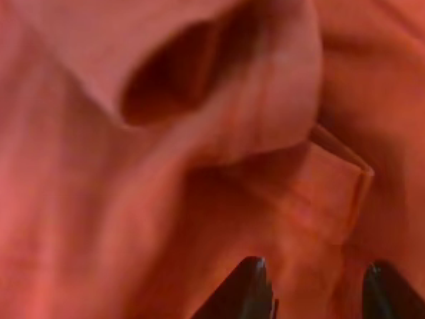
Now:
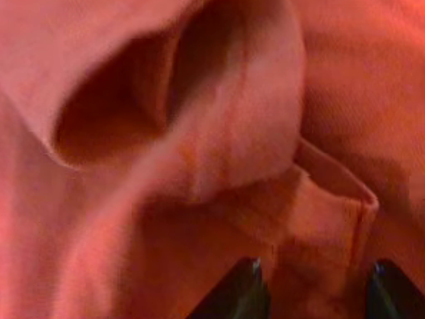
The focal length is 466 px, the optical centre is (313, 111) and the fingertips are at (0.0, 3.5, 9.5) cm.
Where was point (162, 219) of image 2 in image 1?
[195, 178]
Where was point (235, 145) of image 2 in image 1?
[265, 119]
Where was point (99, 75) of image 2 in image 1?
[152, 54]
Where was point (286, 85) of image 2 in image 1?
[308, 74]
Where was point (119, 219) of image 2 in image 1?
[160, 175]
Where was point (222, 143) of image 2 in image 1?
[254, 117]
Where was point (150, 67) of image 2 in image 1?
[194, 51]
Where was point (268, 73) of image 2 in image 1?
[292, 64]
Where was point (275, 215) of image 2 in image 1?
[284, 181]
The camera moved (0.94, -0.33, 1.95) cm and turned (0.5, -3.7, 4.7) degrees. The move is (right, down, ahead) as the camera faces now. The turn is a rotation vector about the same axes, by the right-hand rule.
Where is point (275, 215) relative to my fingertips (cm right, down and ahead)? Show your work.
In image 1: (284, 181)
Lens distortion: small
Corrected for the turn = (284, 181) rotated by (-0.5, 3.7, -4.7) degrees = (320, 186)
Disparity in x = 320 − 275 = 45 px
Pixels from centre = 320 − 313 = 7 px
Depth = (focal length × move right − pixels from centre × move ahead) ÷ disparity = (466 × 0.94 − 7 × 1.95) ÷ 45 = (438.04 − 13.65) ÷ 45 = 424.39 ÷ 45 = 9.4 cm
Right of the camera = (x − centre x) × depth ÷ focal length = (275 − 313) × 9.4 ÷ 466 = -0.8 cm
Down from the camera = (y − centre y) × depth ÷ focal length = (215 − 111) × 9.4 ÷ 466 = 2.1 cm
From the fingertips = (right, down, depth) − fingertips = (-0.8, 2.1, 9.4) − (0.0, 3.5, 9.5) = (-0.8, -1.4, -0.1) cm
Between the fingers? maybe
